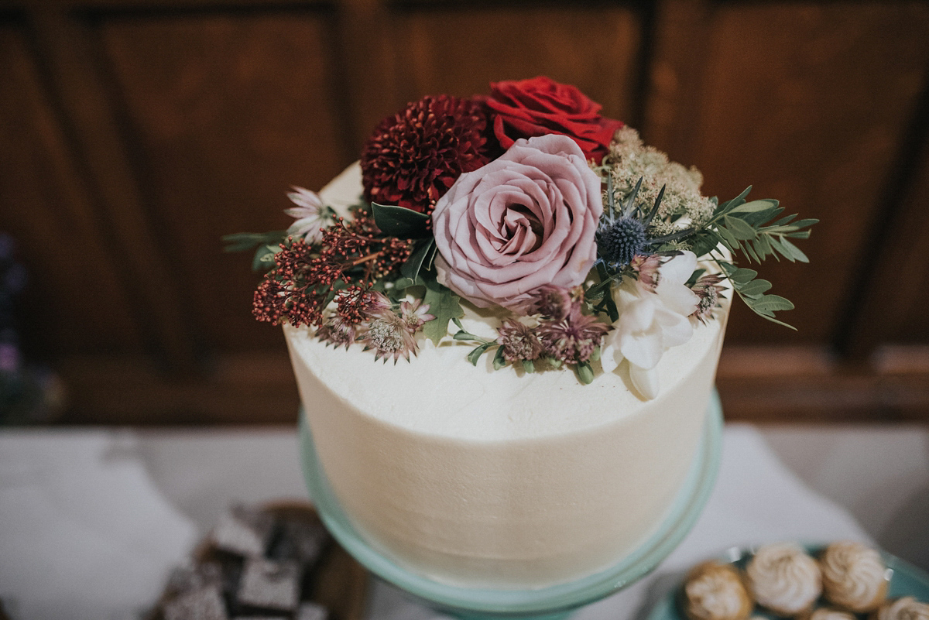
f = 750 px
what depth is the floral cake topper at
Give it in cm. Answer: 30.6 cm
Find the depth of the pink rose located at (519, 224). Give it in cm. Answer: 30.5 cm
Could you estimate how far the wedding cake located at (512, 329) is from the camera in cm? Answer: 32.0 cm
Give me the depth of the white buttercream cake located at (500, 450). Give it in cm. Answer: 30.9 cm
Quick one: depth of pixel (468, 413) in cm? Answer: 31.7 cm
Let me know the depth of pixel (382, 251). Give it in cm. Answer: 33.6 cm
